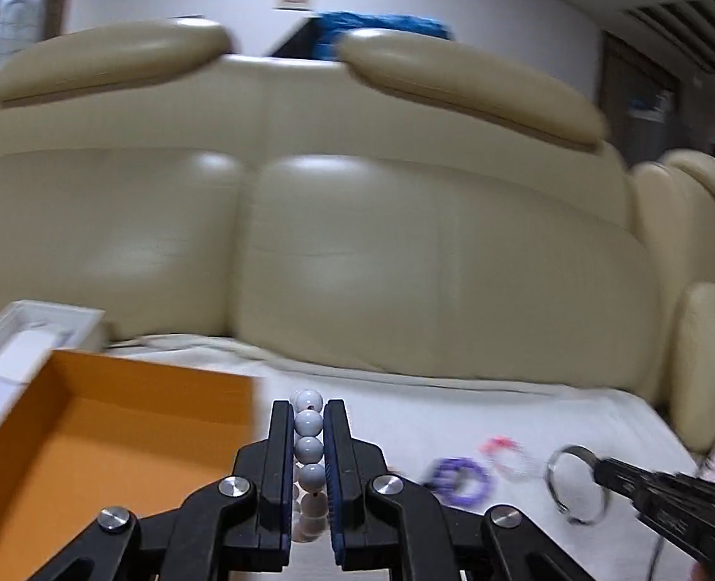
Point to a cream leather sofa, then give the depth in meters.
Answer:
(303, 233), 0.456 meters

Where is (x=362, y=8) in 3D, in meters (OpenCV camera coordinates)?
(0.161, -2.794, 3.098)

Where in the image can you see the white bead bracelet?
(309, 447)

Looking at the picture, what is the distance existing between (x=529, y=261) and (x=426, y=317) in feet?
0.542

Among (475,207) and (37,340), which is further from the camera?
(475,207)

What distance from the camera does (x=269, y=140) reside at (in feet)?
1.805

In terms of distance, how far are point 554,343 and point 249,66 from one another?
2.040 ft

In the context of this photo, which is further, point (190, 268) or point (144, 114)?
point (144, 114)

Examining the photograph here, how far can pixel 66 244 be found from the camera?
0.391 m

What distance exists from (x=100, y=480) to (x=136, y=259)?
278 millimetres

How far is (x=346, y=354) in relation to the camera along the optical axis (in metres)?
0.433

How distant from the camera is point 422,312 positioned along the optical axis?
0.434 meters

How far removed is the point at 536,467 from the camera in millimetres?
327

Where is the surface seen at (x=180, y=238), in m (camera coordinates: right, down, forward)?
(-0.215, -0.066, 0.437)

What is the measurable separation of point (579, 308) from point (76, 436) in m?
0.602

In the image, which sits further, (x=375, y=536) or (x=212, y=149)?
(x=212, y=149)

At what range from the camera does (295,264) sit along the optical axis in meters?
0.448

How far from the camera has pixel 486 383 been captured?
0.445 m

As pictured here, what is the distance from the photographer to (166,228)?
434 mm

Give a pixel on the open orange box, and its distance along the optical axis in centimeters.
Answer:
[102,447], 24.8 centimeters
